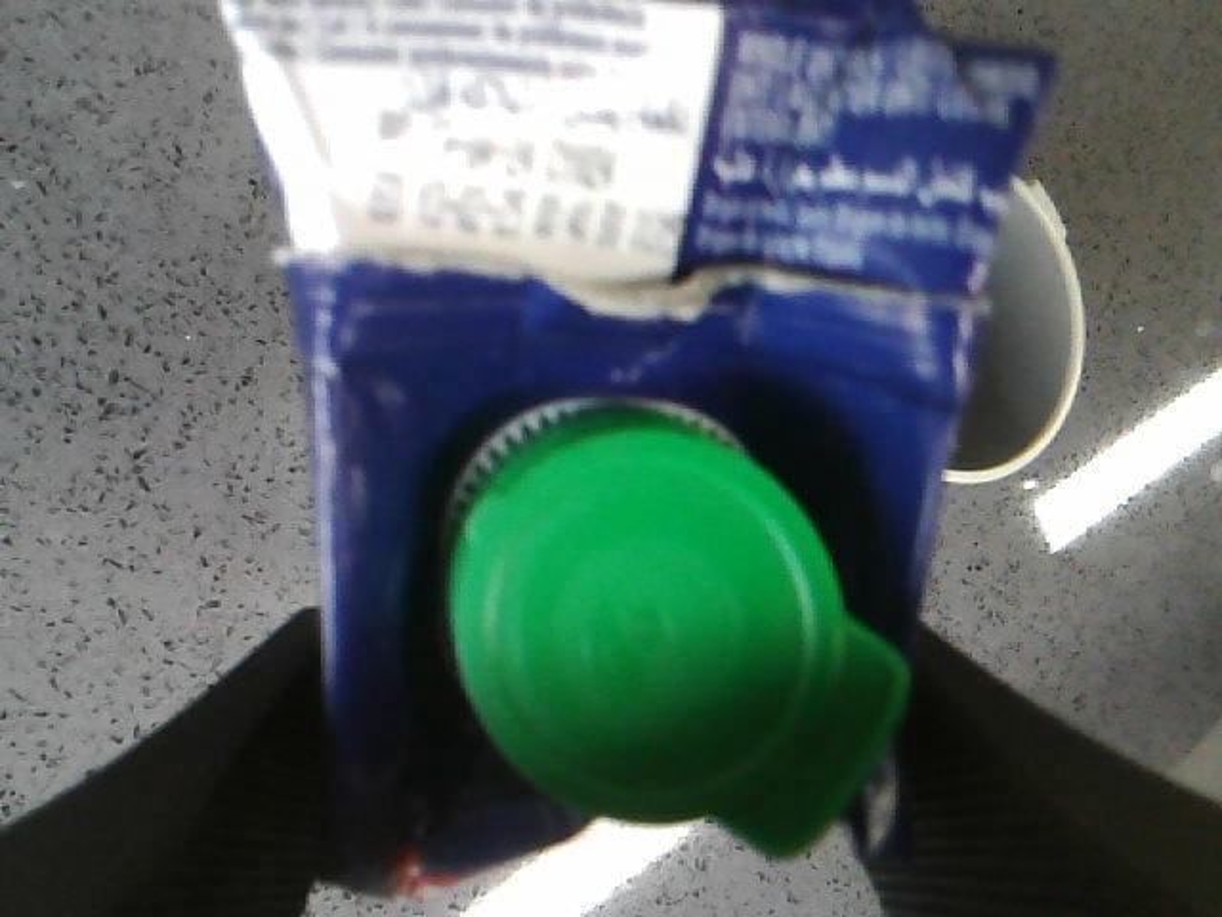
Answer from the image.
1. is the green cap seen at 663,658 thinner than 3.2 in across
yes
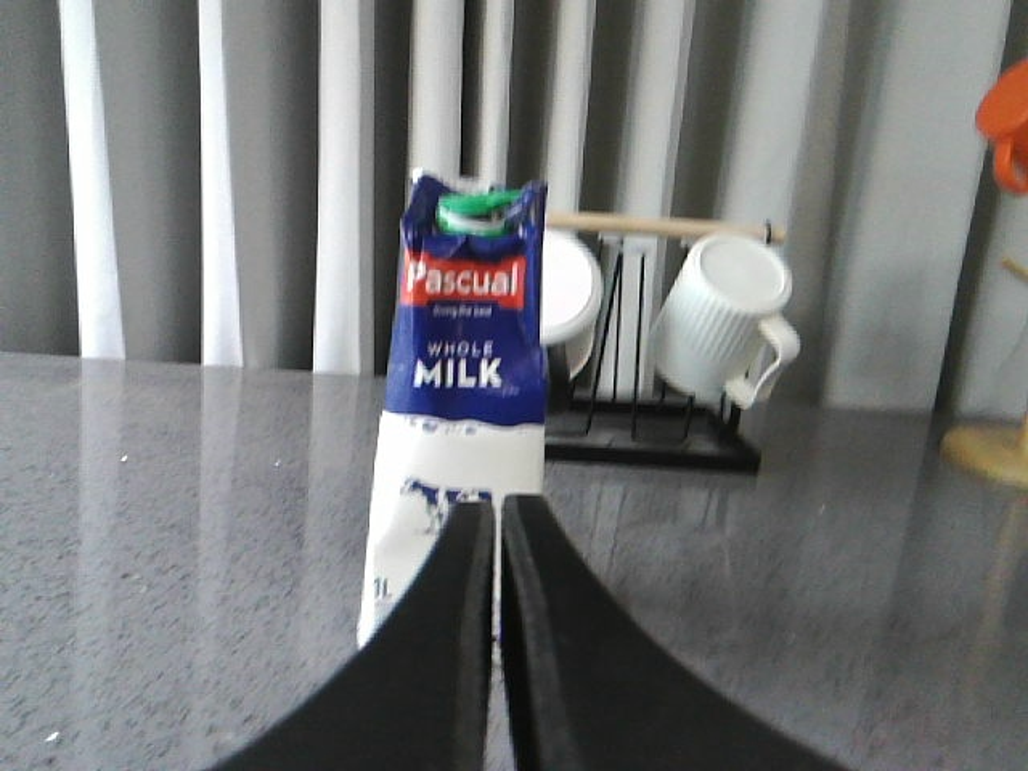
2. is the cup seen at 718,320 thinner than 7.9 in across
yes
